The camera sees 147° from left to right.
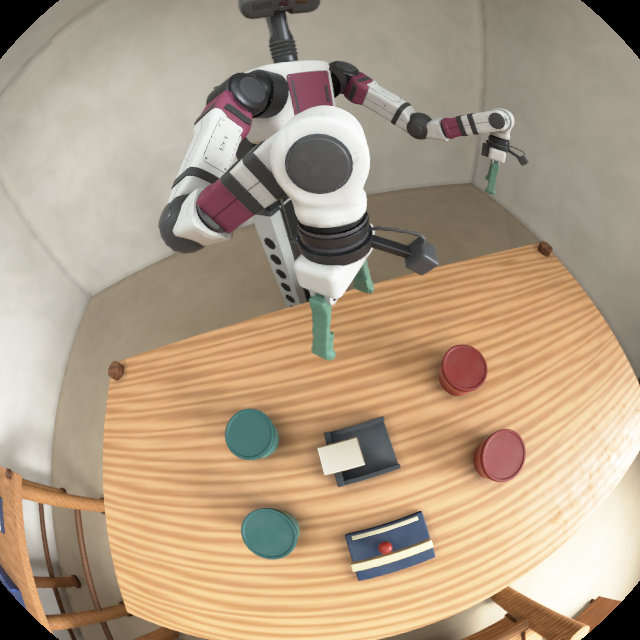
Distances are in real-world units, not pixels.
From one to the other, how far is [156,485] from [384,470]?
535 millimetres

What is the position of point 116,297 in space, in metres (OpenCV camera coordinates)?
(-2.292, -0.253, 2.140)

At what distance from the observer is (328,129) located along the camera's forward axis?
0.118m

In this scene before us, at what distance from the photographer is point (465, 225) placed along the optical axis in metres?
1.914

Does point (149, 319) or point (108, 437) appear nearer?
point (108, 437)

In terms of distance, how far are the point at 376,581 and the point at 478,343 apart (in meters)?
0.573

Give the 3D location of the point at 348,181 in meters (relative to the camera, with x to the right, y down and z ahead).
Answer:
(0.019, -0.091, 0.146)

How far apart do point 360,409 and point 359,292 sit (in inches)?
12.41

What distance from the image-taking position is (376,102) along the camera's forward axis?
0.505 meters

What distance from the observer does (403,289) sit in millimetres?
649

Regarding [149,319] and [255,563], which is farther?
[149,319]

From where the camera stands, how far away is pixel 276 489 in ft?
1.349

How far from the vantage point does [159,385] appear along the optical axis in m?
0.585

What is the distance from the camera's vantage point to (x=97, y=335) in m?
1.853

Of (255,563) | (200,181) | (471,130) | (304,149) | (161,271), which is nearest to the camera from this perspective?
(304,149)

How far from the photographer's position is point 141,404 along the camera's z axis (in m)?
0.556

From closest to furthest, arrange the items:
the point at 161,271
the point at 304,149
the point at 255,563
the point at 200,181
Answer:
the point at 304,149
the point at 200,181
the point at 255,563
the point at 161,271

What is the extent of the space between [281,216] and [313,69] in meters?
0.493

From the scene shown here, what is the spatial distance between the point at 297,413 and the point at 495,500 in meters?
0.469

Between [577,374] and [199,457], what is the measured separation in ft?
3.243

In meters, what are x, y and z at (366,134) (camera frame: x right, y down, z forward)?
(0.432, -1.724, 1.839)

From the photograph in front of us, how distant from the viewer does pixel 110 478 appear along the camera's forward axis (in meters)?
0.424
